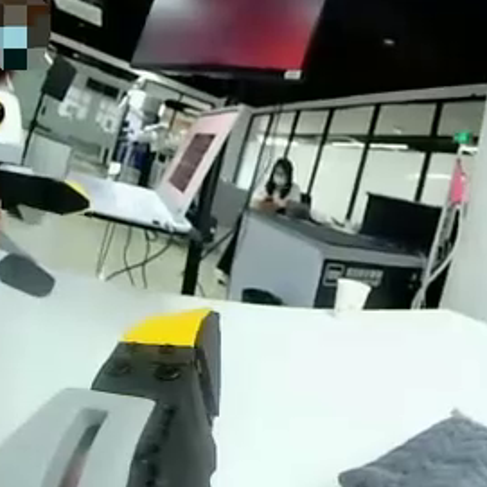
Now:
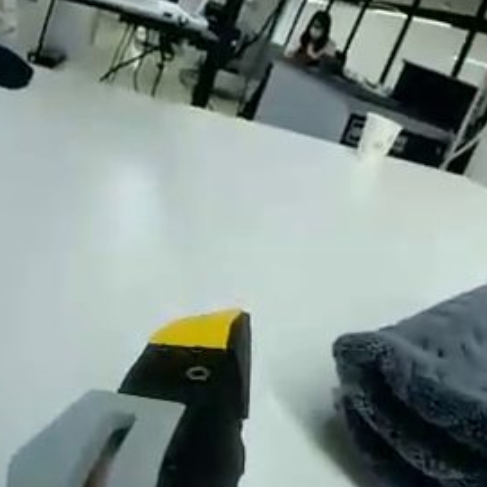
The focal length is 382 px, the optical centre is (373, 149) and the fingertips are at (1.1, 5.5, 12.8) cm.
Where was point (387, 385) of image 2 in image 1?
out of view
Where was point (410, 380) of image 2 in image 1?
out of view
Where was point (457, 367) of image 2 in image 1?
[415, 478]
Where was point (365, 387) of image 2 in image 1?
out of view
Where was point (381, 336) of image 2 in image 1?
[365, 469]
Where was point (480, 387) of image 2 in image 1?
out of view
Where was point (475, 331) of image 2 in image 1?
[430, 456]
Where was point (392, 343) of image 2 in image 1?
[372, 472]
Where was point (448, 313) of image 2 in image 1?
[410, 449]
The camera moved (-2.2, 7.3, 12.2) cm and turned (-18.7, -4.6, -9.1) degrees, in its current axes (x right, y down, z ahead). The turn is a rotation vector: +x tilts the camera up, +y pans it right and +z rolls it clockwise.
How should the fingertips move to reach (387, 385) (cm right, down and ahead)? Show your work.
Same point in image 1: out of view, so can't triangulate
Depth by eye ≈ 13.7 cm
Right of the camera ≈ 0.6 cm
Down from the camera ≈ 9.8 cm
Offset = (right, down, depth) − fingertips = (0.6, 9.8, 13.7) − (1.1, 5.5, 12.8) = (-0.5, 4.3, 0.9) cm
Would the fingertips close on that exact spot? no
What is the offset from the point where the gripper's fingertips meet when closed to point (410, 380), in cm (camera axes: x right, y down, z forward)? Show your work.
Same point in image 1: out of view, so can't triangulate
Depth by eye ≈ 13.5 cm
Right of the camera ≈ 1.5 cm
Down from the camera ≈ 9.4 cm
Offset = (right, down, depth) − fingertips = (1.5, 9.4, 13.5) − (1.1, 5.5, 12.8) = (0.4, 3.9, 0.7) cm
Would the fingertips close on that exact spot? no
